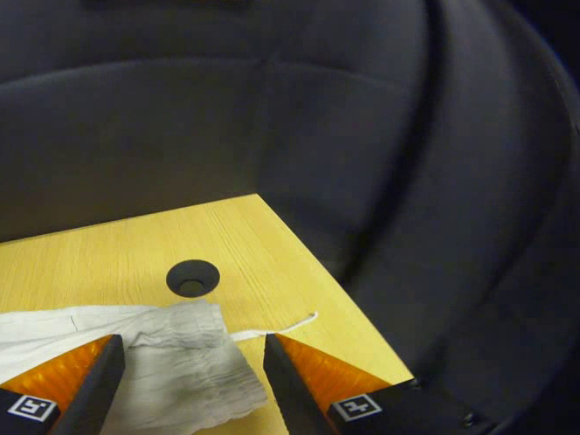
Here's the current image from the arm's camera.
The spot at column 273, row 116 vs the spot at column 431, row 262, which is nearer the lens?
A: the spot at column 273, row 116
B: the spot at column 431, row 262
A

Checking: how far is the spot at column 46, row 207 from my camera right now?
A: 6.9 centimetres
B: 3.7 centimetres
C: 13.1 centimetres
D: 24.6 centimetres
D

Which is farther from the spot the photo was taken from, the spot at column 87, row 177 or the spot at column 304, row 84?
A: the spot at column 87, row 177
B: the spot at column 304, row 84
B

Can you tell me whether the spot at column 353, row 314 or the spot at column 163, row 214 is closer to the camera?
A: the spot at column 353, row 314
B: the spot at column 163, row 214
A

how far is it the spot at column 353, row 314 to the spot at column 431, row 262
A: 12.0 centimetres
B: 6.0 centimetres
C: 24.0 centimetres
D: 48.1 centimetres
C

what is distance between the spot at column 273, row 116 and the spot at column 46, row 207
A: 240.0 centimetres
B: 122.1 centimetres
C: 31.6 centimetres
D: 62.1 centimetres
C

